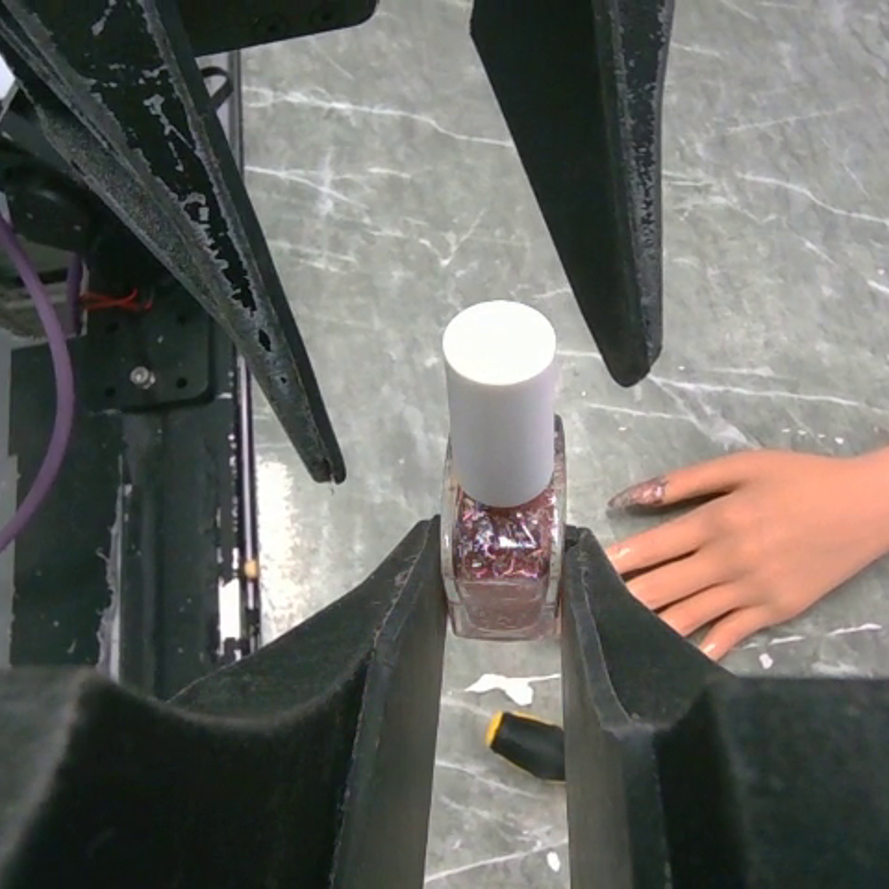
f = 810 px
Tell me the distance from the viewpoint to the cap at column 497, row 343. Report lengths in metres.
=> approximately 0.108 metres
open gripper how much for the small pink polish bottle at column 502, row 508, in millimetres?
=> approximately 19 millimetres
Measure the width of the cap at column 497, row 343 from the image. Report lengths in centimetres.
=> approximately 1.5 centimetres
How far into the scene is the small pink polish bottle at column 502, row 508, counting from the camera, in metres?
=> approximately 0.127 metres
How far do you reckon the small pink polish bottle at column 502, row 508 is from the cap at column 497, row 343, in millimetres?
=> approximately 30 millimetres
